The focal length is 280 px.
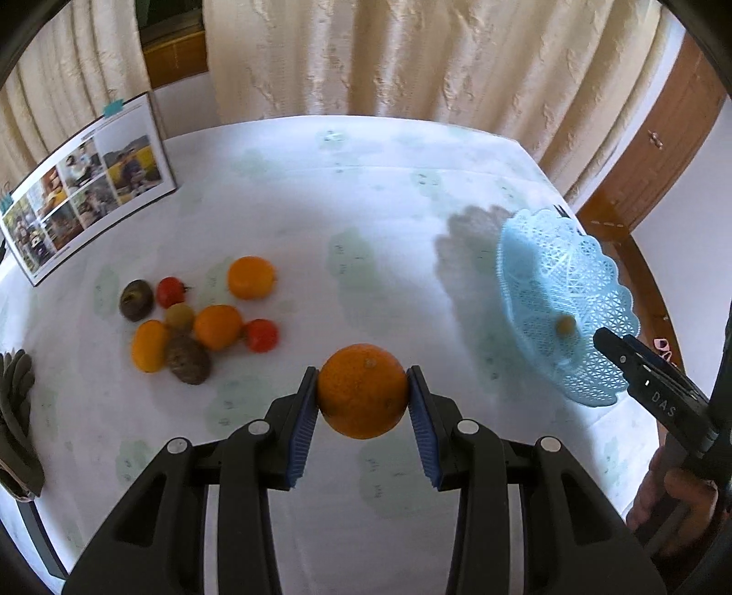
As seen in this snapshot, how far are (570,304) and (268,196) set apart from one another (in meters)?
0.374

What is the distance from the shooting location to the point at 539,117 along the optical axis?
560 millimetres

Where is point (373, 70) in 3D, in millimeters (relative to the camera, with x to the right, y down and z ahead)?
(20, -465, 423)

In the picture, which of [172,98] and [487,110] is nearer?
[172,98]

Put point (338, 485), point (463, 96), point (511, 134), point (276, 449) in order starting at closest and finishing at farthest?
point (276, 449) < point (338, 485) < point (463, 96) < point (511, 134)

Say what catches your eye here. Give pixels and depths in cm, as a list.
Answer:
- orange [362, 391]: 9.7 cm

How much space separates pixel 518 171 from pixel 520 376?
35.1 centimetres

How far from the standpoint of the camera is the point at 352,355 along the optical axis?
0.106 metres

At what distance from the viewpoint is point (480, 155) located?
15.17 inches

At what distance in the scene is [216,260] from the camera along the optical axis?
0.245m

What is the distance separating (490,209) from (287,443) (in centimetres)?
35.3

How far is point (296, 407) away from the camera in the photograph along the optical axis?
0.280 ft

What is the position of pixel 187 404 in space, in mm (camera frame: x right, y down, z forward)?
(-141, 82, 183)

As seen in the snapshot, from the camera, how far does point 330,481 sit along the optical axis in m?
0.174

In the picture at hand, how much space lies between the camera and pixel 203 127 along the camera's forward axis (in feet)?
1.744

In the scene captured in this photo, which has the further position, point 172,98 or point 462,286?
point 172,98

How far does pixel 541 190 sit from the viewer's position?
1.229ft

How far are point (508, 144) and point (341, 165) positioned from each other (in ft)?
1.155
